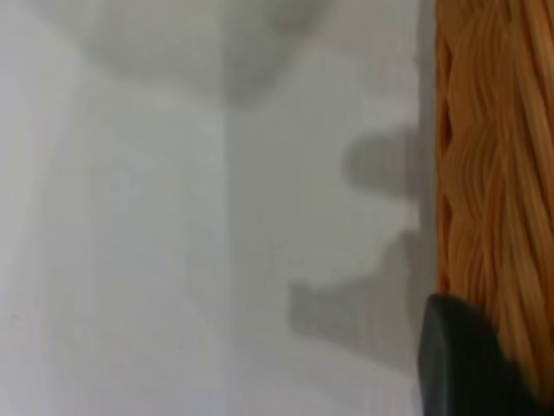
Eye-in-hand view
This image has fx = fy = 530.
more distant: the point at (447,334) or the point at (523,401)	The point at (447,334)
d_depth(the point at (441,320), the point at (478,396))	1.1 inches
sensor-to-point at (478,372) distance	3.7 inches
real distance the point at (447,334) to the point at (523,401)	0.9 inches
